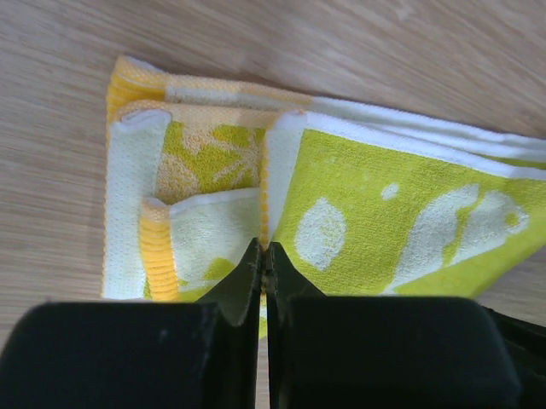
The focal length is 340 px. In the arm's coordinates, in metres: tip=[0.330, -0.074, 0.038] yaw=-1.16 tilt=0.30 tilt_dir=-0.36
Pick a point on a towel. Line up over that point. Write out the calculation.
Towel: pixel (378, 209)
Going straight down, the gripper lands at: (260, 228)
Gap right in the picture: about 0.064 m
Gap up in the picture: about -0.003 m
Picture right, in the arm's axes = (cos(yaw), sin(yaw)) = (cos(-1.16), sin(-1.16)) = (0.399, -0.917)
Picture up, in the arm's axes = (-sin(yaw), cos(yaw)) = (0.917, 0.399)
Move = gap right * picture right + gap up * picture up = 0.064 * (0.399, -0.917) + (-0.003) * (0.917, 0.399) = (0.023, -0.060) m
New position = tip + move = (0.330, -0.074) + (0.023, -0.060) = (0.353, -0.134) m
Length of the move = sqrt(0.023^2 + (-0.060)^2) = 0.064 m
Lined up before the move (within 0.02 m)? 0.064 >= 0.02, so no
